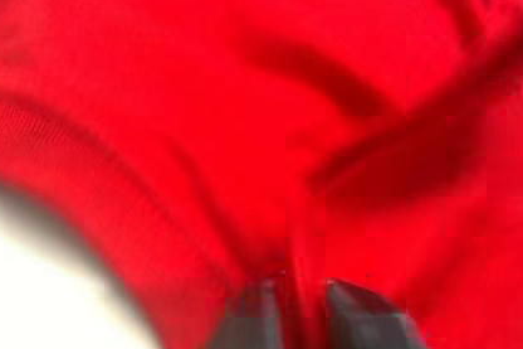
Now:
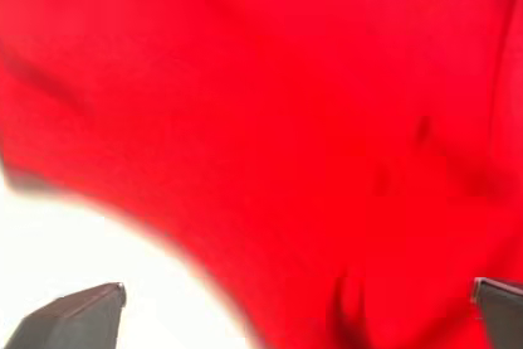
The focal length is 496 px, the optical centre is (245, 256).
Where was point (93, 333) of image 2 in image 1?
on the gripper
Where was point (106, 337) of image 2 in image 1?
on the gripper
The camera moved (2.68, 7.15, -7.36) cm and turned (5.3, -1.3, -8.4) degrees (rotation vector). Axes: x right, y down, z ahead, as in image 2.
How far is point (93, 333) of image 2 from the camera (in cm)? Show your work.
Match in image 1: it moves with the camera, so can't triangulate
Estimated depth: about 8.5 cm
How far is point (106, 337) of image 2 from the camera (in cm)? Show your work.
Match in image 1: it moves with the camera, so can't triangulate
Estimated depth: about 9.2 cm
